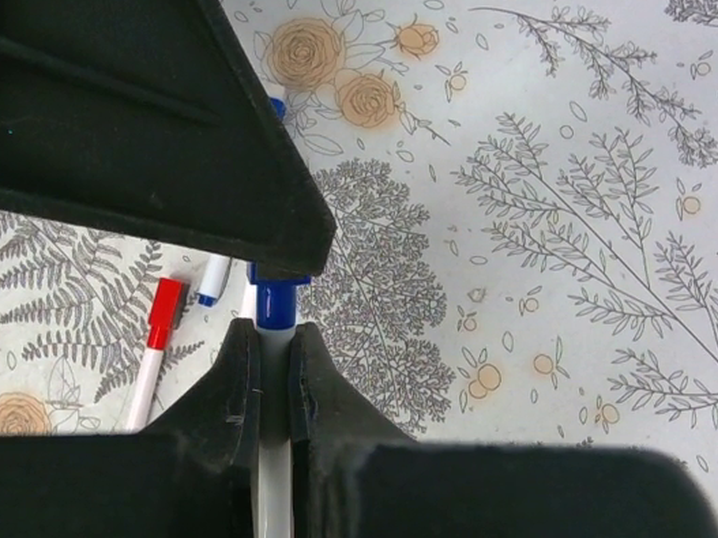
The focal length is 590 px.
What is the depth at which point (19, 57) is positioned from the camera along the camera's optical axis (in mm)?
82

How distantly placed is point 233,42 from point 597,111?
22.9cm

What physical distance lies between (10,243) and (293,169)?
9.34 inches

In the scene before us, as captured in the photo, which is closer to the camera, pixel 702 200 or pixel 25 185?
pixel 25 185

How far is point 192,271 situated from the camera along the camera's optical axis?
11.00 inches

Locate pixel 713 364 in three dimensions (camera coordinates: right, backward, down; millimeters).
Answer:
(150, -272, 41)

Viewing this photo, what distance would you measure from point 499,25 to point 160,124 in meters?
0.237

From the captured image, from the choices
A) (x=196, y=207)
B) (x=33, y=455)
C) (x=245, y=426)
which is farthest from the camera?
(x=196, y=207)

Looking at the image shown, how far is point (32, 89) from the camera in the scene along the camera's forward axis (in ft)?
0.293

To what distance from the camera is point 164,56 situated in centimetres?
9.8

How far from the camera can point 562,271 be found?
278 millimetres

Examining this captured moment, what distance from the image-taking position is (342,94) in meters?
0.290

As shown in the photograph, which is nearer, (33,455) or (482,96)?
(33,455)

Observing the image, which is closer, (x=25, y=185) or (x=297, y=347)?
(x=25, y=185)

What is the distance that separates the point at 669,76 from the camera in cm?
28.9

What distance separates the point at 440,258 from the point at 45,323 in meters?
0.196

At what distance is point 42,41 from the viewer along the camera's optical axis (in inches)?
3.47

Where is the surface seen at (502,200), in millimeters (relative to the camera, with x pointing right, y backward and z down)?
(65, -282, -31)

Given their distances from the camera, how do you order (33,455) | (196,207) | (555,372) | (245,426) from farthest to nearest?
(555,372) → (196,207) → (245,426) → (33,455)

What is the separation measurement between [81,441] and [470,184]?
10.39 inches

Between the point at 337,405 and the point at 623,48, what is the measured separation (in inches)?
10.53

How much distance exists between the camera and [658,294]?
276 mm

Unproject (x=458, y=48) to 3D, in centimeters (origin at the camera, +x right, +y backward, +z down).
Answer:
(4.7, -29.2, -10.7)
